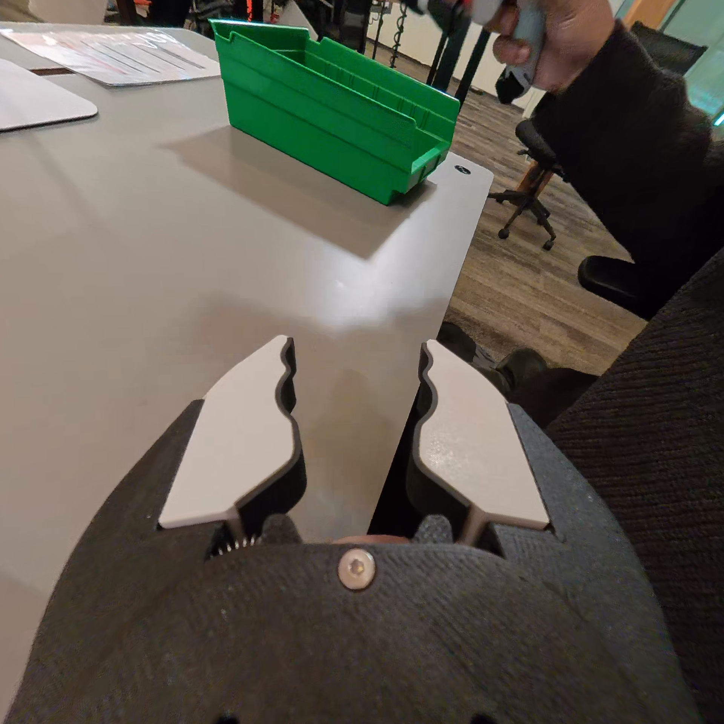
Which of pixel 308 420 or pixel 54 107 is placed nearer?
pixel 308 420

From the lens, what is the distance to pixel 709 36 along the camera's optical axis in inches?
139.98

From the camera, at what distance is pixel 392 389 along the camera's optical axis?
0.237 m

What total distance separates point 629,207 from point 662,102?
0.090 meters

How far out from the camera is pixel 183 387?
19.5 cm

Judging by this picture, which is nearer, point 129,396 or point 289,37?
point 129,396

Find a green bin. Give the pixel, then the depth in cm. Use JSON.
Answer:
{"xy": [333, 117], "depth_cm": 36.8}

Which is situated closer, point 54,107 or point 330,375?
point 330,375

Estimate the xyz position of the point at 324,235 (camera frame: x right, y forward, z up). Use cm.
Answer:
(-4.1, 33.8, 14.1)

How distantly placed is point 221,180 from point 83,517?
0.351 metres

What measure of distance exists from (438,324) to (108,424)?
26.4 centimetres

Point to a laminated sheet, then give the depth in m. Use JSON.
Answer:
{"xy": [117, 54], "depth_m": 0.482}

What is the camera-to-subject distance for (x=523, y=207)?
7.280 feet

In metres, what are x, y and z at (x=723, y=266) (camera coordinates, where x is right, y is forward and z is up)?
(0.243, 0.205, 0.064)

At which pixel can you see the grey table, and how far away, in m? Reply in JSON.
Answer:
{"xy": [157, 254], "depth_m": 0.255}

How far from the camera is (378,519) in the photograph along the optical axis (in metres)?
0.187

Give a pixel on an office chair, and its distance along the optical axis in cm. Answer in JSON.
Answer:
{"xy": [536, 176], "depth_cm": 215.3}

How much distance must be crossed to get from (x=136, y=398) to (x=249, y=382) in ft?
0.430

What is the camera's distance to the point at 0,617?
12.0 centimetres

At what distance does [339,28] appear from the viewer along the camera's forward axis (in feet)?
8.299

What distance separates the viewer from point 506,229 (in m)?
2.120
